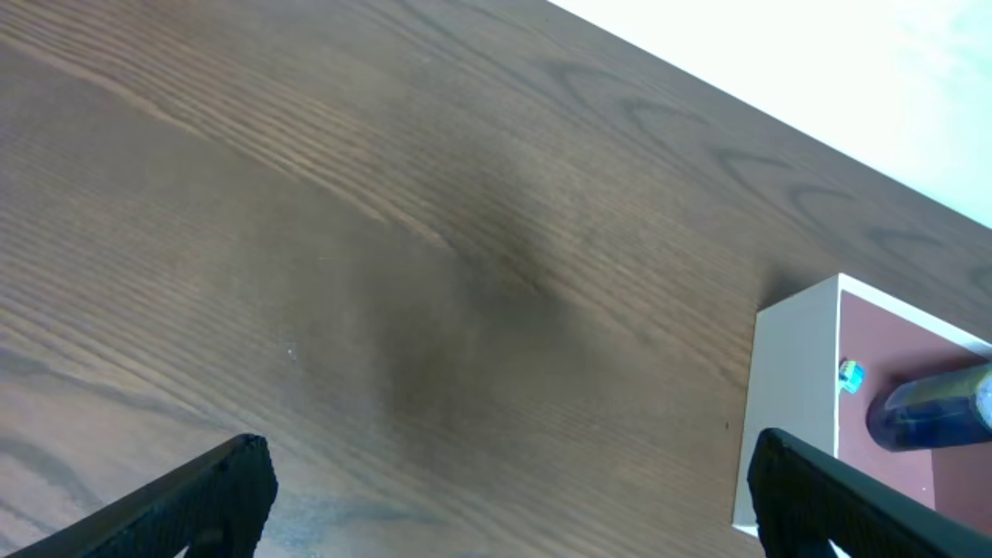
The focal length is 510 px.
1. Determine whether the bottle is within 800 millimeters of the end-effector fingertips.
Yes.
